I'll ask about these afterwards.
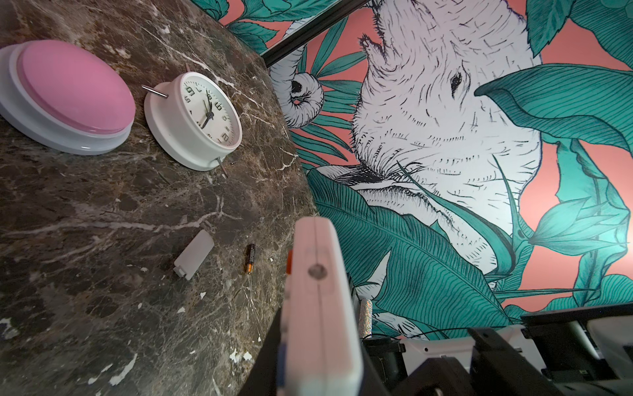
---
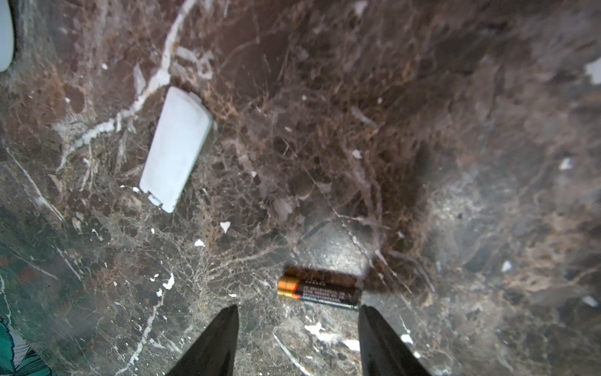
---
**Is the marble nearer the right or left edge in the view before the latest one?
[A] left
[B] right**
[A]

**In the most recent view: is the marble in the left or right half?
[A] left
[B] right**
[B]

